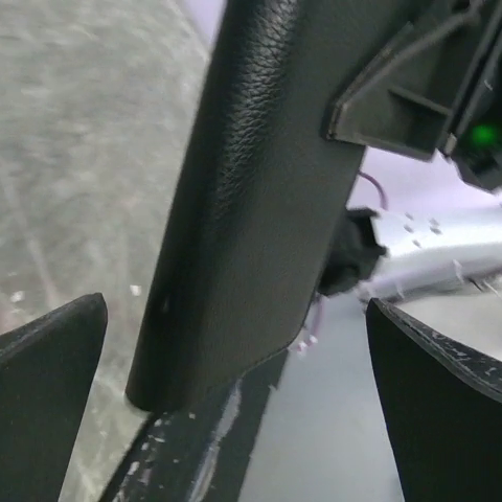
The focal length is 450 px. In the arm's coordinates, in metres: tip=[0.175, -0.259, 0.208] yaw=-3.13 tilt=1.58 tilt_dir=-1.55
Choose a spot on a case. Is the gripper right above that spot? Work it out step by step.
Case: at (263, 188)
Going straight down, the gripper lands at: (209, 317)
Gap right in the image ≈ -0.016 m (measured parallel to the ground, though from here the point appears right of the landing spot)
Gap up in the image ≈ 0.029 m
Image right, in the arm's axes = (cos(yaw), sin(yaw)) = (cos(-3.13), sin(-3.13)) = (-1.000, -0.012)
Image up, in the arm's axes = (-sin(yaw), cos(yaw)) = (0.012, -1.000)
Move = gap right × image right + gap up × image up = -0.016 × (-1.000, -0.012) + 0.029 × (0.012, -1.000) = (0.016, -0.029) m
Target = tip + move = (0.175, -0.259) + (0.016, -0.029) = (0.191, -0.288) m
Length of the move = √(0.016² + (-0.029)²) = 0.033 m
Lined up (within 0.02 m)? 0.033 ≥ 0.02, so no
